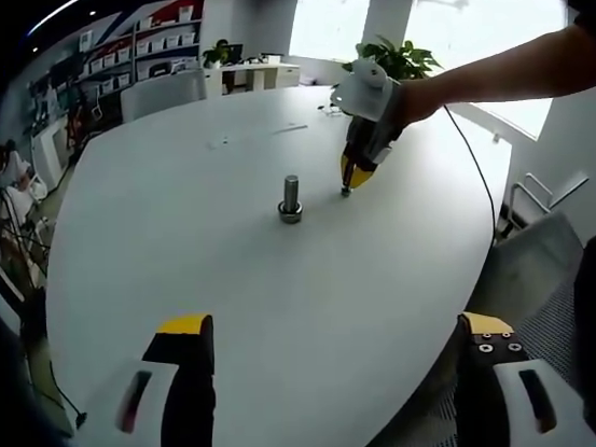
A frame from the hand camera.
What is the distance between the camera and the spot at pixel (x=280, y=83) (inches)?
102.9 in.
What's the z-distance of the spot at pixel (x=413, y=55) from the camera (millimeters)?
603 mm.
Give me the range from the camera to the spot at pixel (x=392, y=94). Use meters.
0.234 m.
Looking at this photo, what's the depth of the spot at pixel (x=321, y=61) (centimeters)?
269.0 cm.
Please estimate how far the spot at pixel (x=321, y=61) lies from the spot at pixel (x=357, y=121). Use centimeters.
322.6 cm.
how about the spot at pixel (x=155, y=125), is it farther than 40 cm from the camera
Yes.
